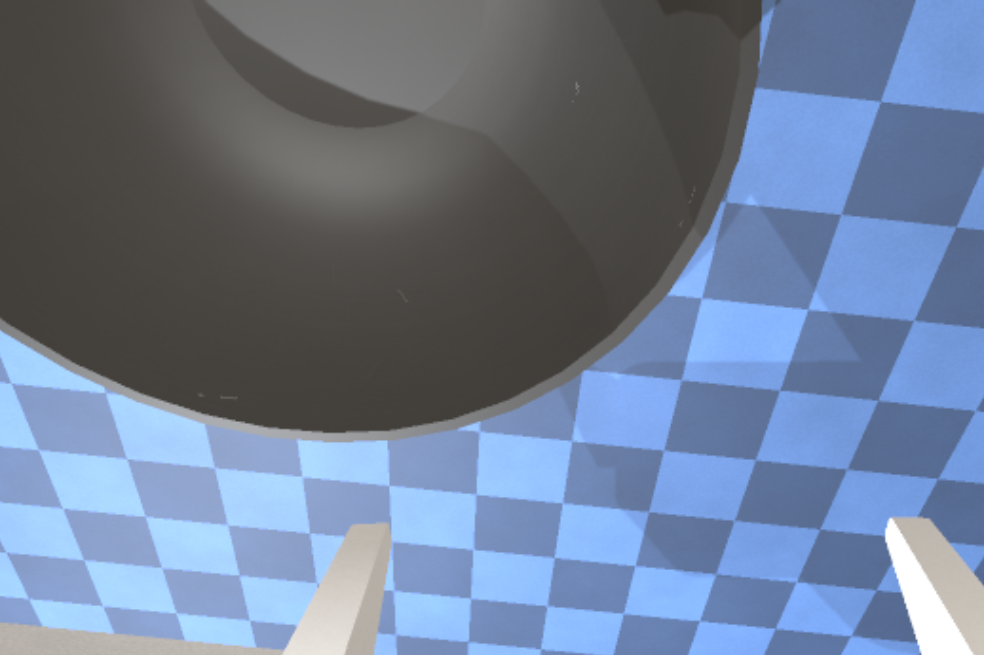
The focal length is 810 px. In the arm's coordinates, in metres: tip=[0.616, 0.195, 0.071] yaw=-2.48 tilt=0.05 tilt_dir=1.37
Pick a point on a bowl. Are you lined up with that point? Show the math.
Bowl: pixel (337, 194)
Going straight down, the gripper lands at: (624, 229)
Offset right in the image ≈ -0.072 m
Offset up in the image ≈ 0.015 m
Image right, in the arm's axes = (cos(yaw), sin(yaw)) = (cos(-2.48), sin(-2.48)) = (-0.789, -0.614)
Image up, in the arm's axes = (-sin(yaw), cos(yaw)) = (0.614, -0.789)
Move = offset right × image right + offset up × image up = -0.072 × (-0.789, -0.614) + 0.015 × (0.614, -0.789) = (0.066, 0.032) m
Goal = tip + move = (0.616, 0.195) + (0.066, 0.032) = (0.682, 0.227) m
Distance to move = √(0.066² + 0.032²) = 0.073 m
Lined up (within 0.02 m)? 0.073 ≥ 0.02, so no
